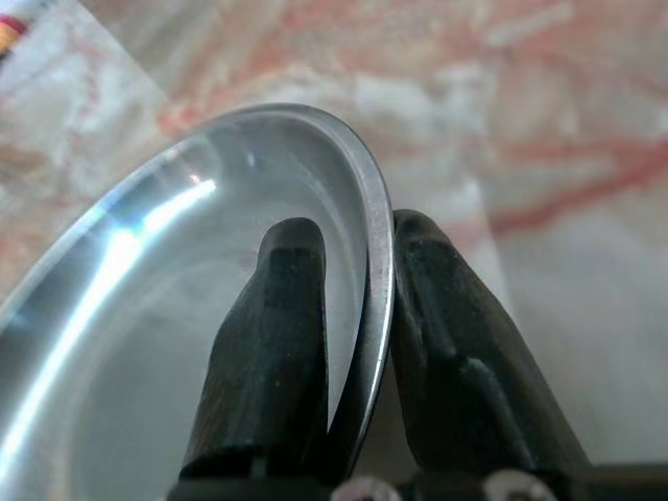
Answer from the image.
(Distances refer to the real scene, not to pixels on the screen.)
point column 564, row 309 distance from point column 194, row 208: 15.2 centimeters
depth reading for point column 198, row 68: 31.6 centimeters
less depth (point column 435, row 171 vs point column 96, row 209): point column 435, row 171
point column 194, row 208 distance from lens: 19.1 centimeters
